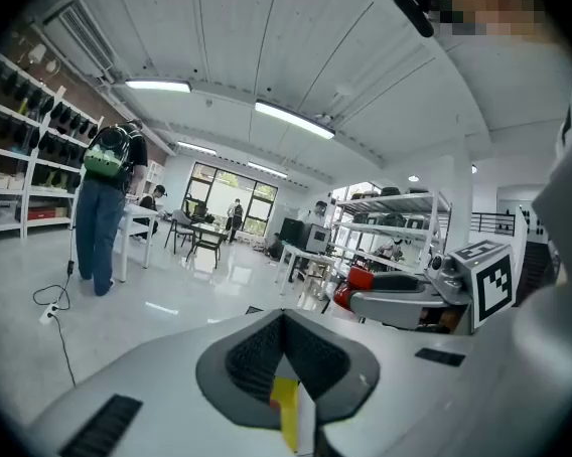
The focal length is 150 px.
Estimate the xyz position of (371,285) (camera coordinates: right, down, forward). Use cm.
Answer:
(10.4, 7.0, 16.5)

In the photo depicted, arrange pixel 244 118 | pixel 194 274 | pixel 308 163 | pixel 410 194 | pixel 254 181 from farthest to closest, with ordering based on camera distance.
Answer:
pixel 254 181, pixel 308 163, pixel 244 118, pixel 194 274, pixel 410 194

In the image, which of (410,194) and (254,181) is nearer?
(410,194)

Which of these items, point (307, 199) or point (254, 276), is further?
point (307, 199)

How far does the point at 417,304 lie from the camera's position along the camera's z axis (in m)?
0.10

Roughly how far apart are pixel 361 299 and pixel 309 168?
4.56m

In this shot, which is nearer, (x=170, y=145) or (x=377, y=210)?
(x=377, y=210)

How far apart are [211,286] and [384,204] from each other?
296.4 cm

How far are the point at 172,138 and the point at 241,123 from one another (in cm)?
297.8

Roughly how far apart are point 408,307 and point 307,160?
163.92 inches

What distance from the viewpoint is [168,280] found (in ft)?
5.47

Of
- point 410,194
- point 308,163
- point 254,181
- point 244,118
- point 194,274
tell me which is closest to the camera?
point 410,194

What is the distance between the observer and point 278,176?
15.188 ft

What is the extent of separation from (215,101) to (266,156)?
1928 mm

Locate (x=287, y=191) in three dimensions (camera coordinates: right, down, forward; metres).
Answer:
(0.049, -1.197, 4.848)

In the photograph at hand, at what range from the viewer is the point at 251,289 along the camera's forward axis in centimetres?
234.0

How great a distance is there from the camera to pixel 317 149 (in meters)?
3.12

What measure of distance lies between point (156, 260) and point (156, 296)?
1.01m

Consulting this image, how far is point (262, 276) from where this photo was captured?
305.0 centimetres

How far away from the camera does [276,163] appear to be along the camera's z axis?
3.99m

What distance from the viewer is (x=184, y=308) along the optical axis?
4.373ft

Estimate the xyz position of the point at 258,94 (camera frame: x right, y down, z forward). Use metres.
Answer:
(-0.428, -2.085, 1.879)

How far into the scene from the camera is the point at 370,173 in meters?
3.08
